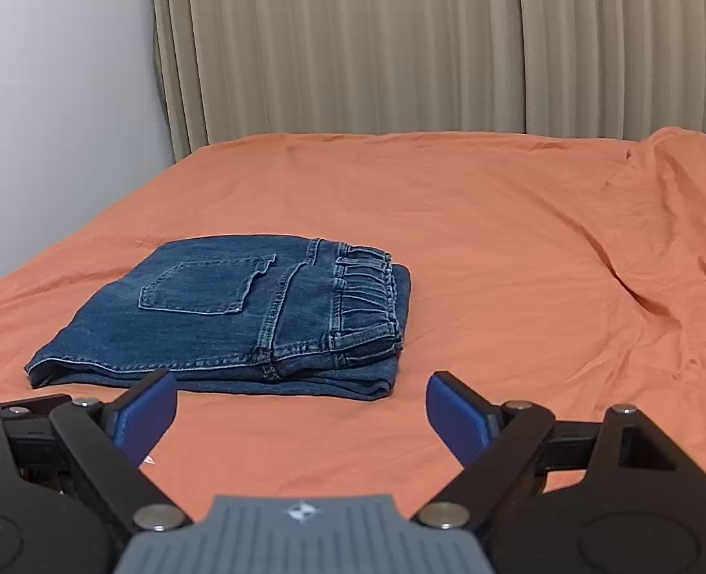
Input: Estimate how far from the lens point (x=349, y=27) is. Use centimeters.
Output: 147.2
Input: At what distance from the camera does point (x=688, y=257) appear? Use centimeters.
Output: 54.3
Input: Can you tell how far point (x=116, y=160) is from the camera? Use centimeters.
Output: 142.3
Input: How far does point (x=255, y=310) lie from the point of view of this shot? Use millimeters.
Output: 422
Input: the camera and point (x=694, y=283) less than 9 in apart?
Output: no
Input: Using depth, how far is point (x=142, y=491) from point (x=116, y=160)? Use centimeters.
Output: 161.9
